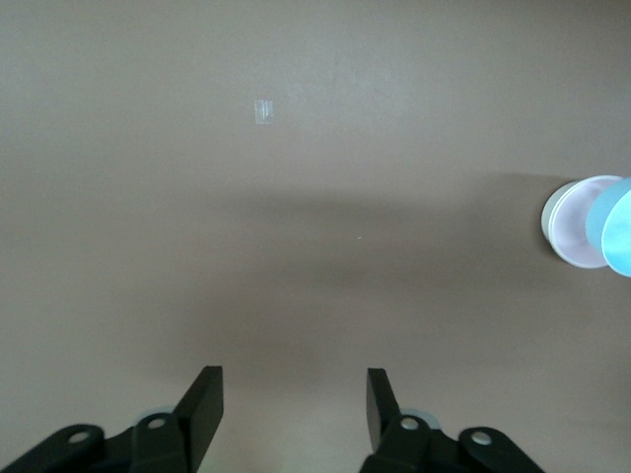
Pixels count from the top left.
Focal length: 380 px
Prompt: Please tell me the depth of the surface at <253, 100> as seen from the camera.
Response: 20.1 inches or so.

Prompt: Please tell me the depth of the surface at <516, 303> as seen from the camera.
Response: 22.2 inches or so.

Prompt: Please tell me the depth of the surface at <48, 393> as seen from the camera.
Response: 25.9 inches or so.

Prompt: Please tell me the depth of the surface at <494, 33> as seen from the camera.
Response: 18.6 inches or so.

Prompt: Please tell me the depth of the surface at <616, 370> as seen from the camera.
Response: 23.0 inches or so.

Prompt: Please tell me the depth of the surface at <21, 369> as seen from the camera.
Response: 25.5 inches or so.

